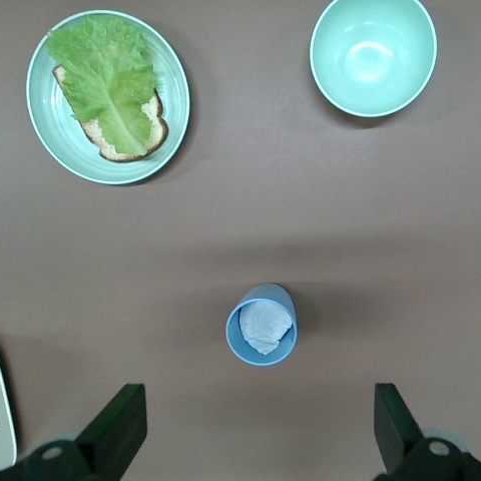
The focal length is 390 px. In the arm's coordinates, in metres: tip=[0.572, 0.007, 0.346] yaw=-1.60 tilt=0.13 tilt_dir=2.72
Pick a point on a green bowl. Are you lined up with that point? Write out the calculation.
Green bowl: at (373, 49)
Where the gripper would land: (291, 235)
Error right in the picture ≈ 0.101 m
Error up in the picture ≈ 0.222 m
Picture right, in the arm's axes = (cos(yaw), sin(yaw)) = (cos(-1.60), sin(-1.60)) = (-0.029, -1.000)
Picture up, in the arm's axes = (-sin(yaw), cos(yaw)) = (1.000, -0.029)
Move = error right · picture right + error up · picture up = 0.101 · (-0.029, -1.000) + 0.222 · (1.000, -0.029) = (0.219, -0.107) m
New position = tip + move = (0.572, 0.007) + (0.219, -0.107) = (0.791, -0.100) m
Length of the move = √(0.219² + (-0.107)²) = 0.244 m
Lined up (within 0.02 m)? 0.244 ≥ 0.02, so no
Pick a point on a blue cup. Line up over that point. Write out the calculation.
Blue cup: at (270, 293)
Where the gripper would land: (291, 235)
Error right in the picture ≈ -0.024 m
Error up in the picture ≈ -0.057 m
Picture right, in the arm's axes = (cos(yaw), sin(yaw)) = (cos(-1.60), sin(-1.60)) = (-0.029, -1.000)
Picture up, in the arm's axes = (-sin(yaw), cos(yaw)) = (1.000, -0.029)
Move = error right · picture right + error up · picture up = -0.024 · (-0.029, -1.000) + (-0.057) · (1.000, -0.029) = (-0.056, 0.026) m
New position = tip + move = (0.572, 0.007) + (-0.056, 0.026) = (0.516, 0.033) m
Length of the move = √((-0.056)² + 0.026²) = 0.062 m
Lined up before moving (within 0.02 m)? 0.062 ≥ 0.02, so no
